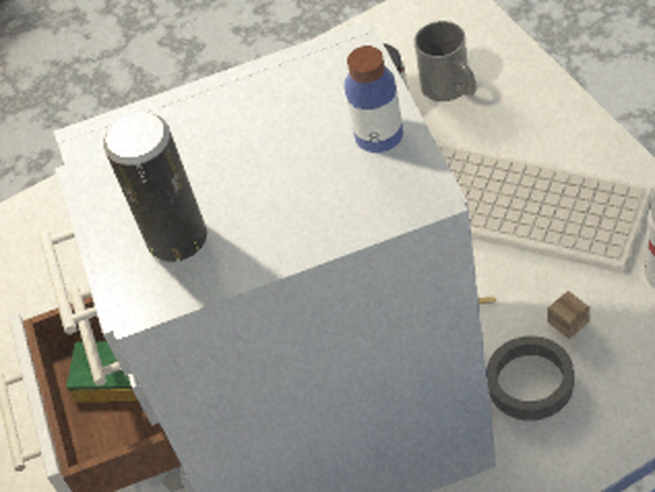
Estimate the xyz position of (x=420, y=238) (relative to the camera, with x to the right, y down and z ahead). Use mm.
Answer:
(78, -6, 1123)

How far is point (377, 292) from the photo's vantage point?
3.801ft

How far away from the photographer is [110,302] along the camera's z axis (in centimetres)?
111.5

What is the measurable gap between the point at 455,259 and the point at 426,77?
673mm

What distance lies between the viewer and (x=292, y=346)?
1.18 m

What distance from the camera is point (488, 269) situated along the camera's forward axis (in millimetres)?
1636

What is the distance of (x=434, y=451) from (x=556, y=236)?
36.3 cm

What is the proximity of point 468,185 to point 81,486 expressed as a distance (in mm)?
665

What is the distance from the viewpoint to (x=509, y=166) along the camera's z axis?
1.71 metres

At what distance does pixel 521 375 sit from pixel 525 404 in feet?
0.19

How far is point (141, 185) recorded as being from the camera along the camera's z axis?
3.432 feet

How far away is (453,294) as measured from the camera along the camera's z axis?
3.932 feet

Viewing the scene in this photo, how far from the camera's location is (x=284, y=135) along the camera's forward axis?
119.9 cm

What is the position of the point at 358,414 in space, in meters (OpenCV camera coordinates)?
(0.030, 0.164, 1.297)
